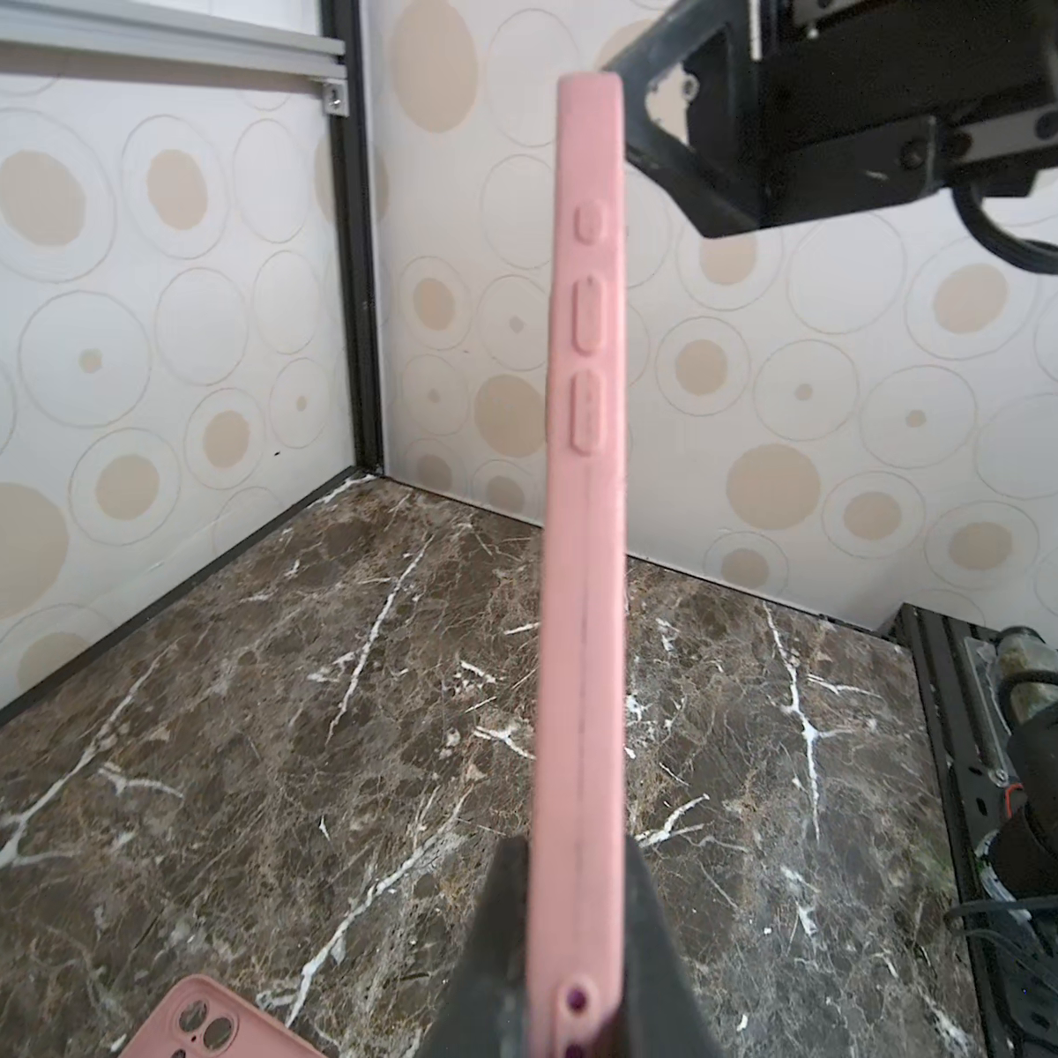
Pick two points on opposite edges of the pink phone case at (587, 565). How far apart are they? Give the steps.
True size ≈ 1.0 cm
Opposite edges: (543, 565), (625, 566)
Size in the image = √((625 - 543)² + (566 - 565)²) = 82 px
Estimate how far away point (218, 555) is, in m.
0.636
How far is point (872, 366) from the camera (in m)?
0.599
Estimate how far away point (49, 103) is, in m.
0.412
